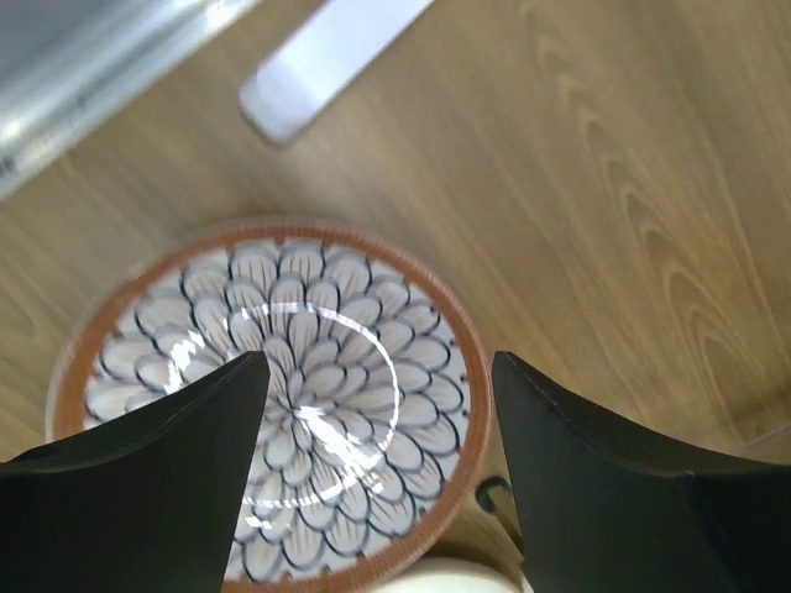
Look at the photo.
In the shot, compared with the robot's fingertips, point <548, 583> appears lower.
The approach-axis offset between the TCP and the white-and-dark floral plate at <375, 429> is 4 centimeters.
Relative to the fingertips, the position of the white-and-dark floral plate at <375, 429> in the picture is lower.
